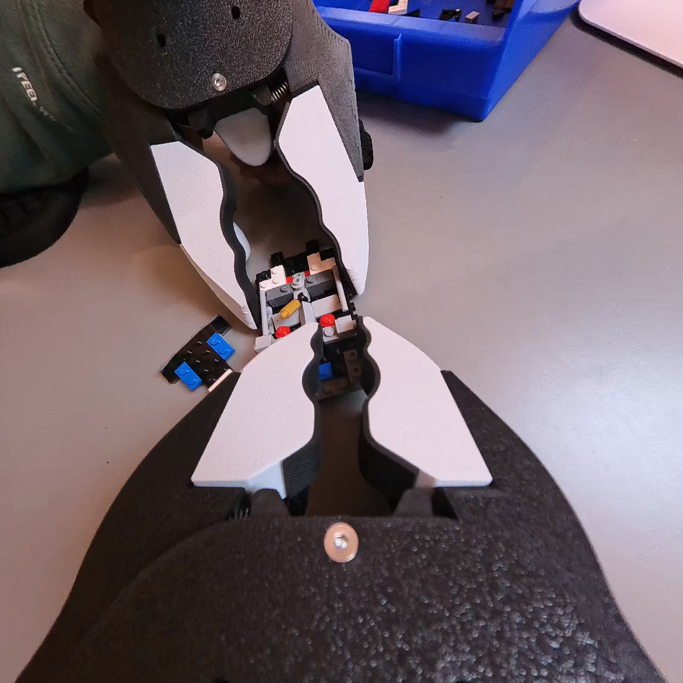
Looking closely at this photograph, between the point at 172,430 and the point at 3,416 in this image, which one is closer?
the point at 172,430

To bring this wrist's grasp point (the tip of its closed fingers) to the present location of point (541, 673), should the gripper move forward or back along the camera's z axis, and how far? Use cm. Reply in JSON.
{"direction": "back", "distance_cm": 10.7}

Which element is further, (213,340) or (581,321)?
(213,340)

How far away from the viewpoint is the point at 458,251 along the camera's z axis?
0.17m

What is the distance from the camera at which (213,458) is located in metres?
0.07

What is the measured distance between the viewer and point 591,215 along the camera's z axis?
0.16m

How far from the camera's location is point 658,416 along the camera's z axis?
119 millimetres

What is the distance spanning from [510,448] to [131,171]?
6.99 inches

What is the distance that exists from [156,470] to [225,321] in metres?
0.12

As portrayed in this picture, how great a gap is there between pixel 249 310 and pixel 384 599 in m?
0.14

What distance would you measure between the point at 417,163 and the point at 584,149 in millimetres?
98

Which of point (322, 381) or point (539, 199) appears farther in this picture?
point (539, 199)

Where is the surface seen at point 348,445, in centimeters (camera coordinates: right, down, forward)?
(0.3, 5.1, 14.1)

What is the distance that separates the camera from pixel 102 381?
18.6 cm

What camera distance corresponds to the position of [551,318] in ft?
0.47

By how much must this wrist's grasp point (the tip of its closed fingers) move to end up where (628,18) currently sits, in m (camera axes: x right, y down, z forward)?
(0.197, -0.213, 0.052)

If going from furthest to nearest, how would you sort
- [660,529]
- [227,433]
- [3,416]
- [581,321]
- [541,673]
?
[3,416], [581,321], [660,529], [227,433], [541,673]

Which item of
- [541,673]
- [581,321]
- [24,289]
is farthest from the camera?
[24,289]

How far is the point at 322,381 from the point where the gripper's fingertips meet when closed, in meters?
0.03

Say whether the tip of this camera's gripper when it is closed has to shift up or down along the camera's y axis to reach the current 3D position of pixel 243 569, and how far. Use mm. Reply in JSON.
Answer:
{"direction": "down", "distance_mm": 45}

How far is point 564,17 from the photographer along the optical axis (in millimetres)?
206

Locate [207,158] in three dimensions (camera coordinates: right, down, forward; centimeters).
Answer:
(-5.9, -8.1, 12.7)

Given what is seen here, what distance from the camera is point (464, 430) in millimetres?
74

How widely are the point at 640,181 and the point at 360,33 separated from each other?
0.618 ft

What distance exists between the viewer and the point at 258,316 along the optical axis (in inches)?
6.46

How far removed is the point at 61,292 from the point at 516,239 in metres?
0.33

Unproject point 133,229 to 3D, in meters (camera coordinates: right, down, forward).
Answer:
(-0.171, -0.091, 0.235)
